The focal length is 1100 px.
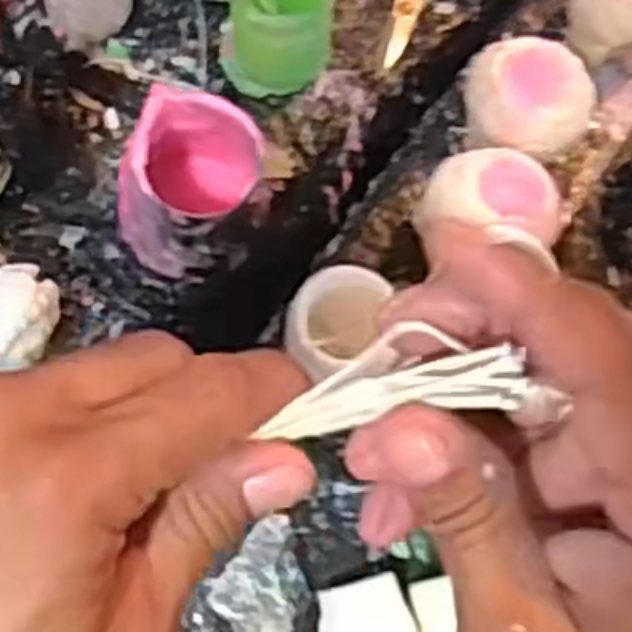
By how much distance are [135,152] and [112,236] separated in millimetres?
119

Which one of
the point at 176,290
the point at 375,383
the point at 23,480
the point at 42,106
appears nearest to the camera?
the point at 23,480

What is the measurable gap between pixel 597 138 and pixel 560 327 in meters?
0.60

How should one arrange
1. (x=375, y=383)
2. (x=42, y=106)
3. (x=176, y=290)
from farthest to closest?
(x=176, y=290) > (x=42, y=106) > (x=375, y=383)

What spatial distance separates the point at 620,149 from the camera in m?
0.80

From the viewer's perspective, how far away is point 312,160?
0.78 m

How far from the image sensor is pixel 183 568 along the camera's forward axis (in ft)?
0.85

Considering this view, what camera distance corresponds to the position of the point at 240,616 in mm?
691

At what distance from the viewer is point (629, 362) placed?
0.24m

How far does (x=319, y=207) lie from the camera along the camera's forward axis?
806 millimetres

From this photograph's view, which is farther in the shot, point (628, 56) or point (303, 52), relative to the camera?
point (628, 56)

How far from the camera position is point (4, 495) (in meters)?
0.22

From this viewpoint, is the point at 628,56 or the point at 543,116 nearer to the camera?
the point at 543,116

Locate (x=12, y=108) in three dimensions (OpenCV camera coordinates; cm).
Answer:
(-18.7, -12.8, 65.8)

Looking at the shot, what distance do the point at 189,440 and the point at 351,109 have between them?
0.58 meters

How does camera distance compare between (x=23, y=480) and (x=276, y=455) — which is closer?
(x=23, y=480)

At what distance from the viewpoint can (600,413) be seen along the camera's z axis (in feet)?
0.78

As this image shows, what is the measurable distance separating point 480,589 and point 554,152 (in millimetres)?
516

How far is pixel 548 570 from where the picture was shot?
0.26 m

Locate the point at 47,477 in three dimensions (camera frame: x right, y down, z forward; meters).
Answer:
(-0.055, 0.033, 0.225)

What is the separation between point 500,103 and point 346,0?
0.18 metres

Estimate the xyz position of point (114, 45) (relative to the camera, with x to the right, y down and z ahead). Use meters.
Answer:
(-0.149, -0.200, 0.790)
